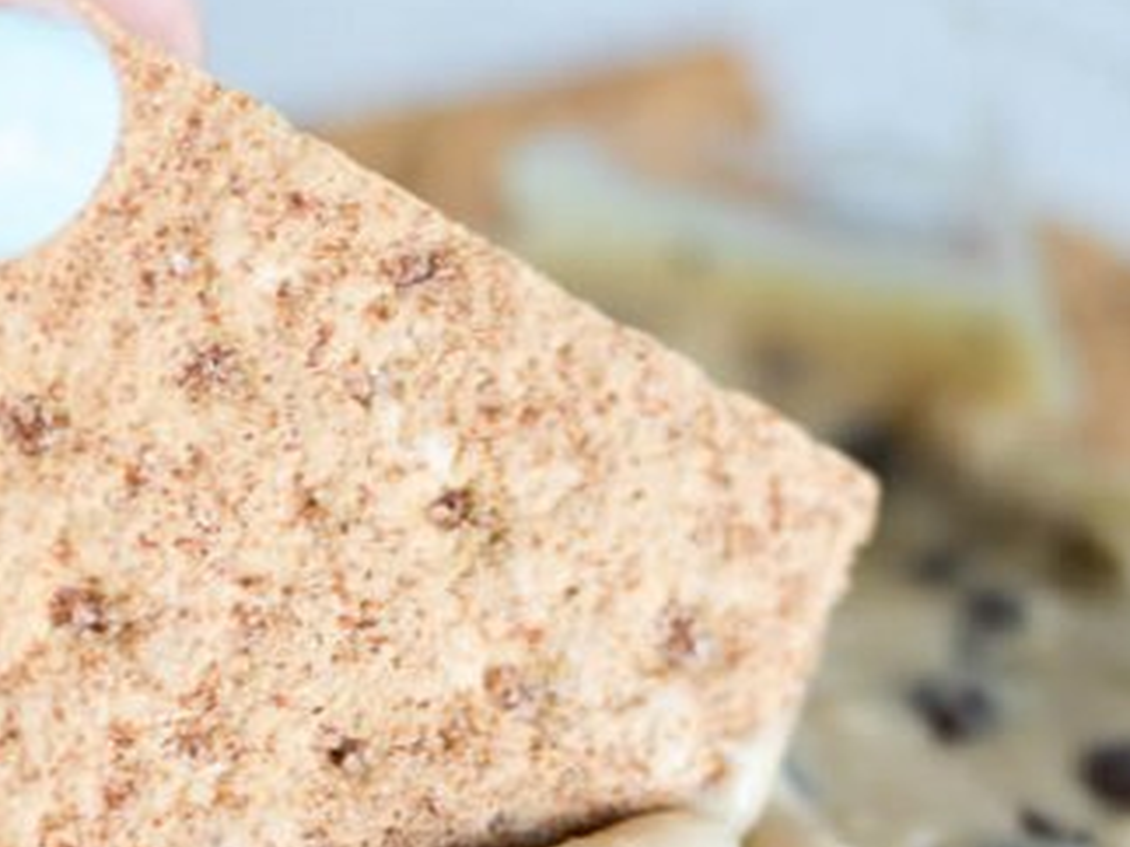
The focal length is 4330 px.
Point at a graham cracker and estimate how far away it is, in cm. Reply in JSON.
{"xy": [596, 103], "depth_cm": 31.4}
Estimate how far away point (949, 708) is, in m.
0.248
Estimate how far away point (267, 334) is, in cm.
19.3
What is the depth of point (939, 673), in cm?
25.2
